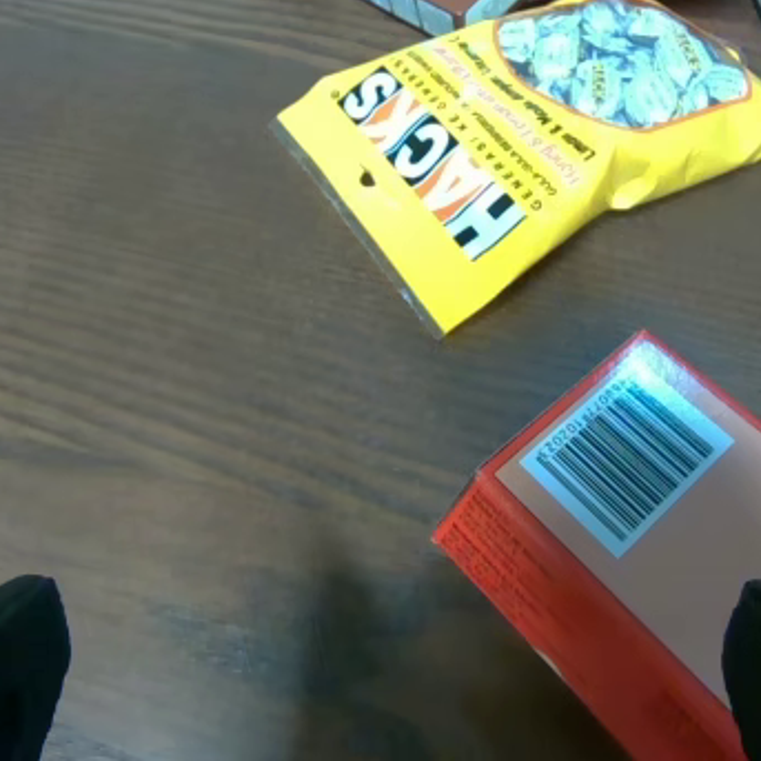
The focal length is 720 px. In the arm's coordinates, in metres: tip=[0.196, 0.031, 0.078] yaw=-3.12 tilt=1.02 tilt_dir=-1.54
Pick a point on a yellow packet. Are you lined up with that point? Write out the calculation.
Yellow packet: at (569, 109)
Spot straight below the gripper: (389, 705)
Error right in the picture ≈ 0.060 m
Error up in the picture ≈ 0.180 m
Picture right, in the arm's axes = (cos(yaw), sin(yaw)) = (cos(-3.12), sin(-3.12)) = (-1.000, -0.022)
Picture up, in the arm's axes = (-sin(yaw), cos(yaw)) = (0.022, -1.000)
Move = error right × picture right + error up × picture up = 0.060 × (-1.000, -0.022) + 0.180 × (0.022, -1.000) = (-0.056, -0.181) m
Goal = tip + move = (0.196, 0.031) + (-0.056, -0.181) = (0.140, -0.150) m
Distance to move = √((-0.056)² + (-0.181)²) = 0.189 m
Lined up (within 0.02 m)? 0.189 ≥ 0.02, so no
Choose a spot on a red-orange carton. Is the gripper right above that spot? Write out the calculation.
Red-orange carton: at (646, 504)
Spot straight below the gripper: (389, 705)
Error right in the picture ≈ 0.056 m
Error up in the picture ≈ 0.035 m
Picture right, in the arm's axes = (cos(yaw), sin(yaw)) = (cos(-3.12), sin(-3.12)) = (-1.000, -0.022)
Picture up, in the arm's axes = (-sin(yaw), cos(yaw)) = (0.022, -1.000)
Move = error right × picture right + error up × picture up = 0.056 × (-1.000, -0.022) + 0.035 × (0.022, -1.000) = (-0.055, -0.036) m
Goal = tip + move = (0.196, 0.031) + (-0.055, -0.036) = (0.141, -0.005) m
Distance to move = √((-0.055)² + (-0.036)²) = 0.066 m
Lined up (within 0.02 m)? 0.066 ≥ 0.02, so no
